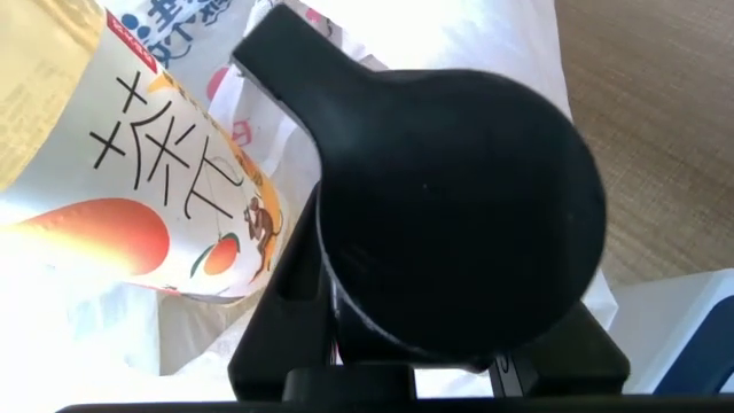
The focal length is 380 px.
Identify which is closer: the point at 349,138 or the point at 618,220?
the point at 349,138

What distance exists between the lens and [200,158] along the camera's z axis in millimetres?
116

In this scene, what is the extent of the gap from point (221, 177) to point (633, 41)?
0.719 ft

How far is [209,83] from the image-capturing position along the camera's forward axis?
228mm

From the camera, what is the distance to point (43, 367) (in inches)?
7.14

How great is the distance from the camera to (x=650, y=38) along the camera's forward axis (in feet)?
0.65

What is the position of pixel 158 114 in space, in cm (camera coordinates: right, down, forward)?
(-5.5, -2.4, 10.0)

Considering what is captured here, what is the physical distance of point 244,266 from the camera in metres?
0.15

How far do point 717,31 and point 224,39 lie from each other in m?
0.27

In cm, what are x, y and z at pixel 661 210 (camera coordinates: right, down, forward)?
(13.1, 0.3, 16.4)

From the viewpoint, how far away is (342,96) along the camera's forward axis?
6.4 centimetres

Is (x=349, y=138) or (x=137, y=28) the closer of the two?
(x=349, y=138)

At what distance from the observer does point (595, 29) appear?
0.20m

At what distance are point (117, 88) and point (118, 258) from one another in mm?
48

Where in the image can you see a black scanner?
(459,218)

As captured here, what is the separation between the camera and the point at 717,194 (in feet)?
0.53

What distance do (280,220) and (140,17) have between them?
161 millimetres

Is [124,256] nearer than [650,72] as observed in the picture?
Yes
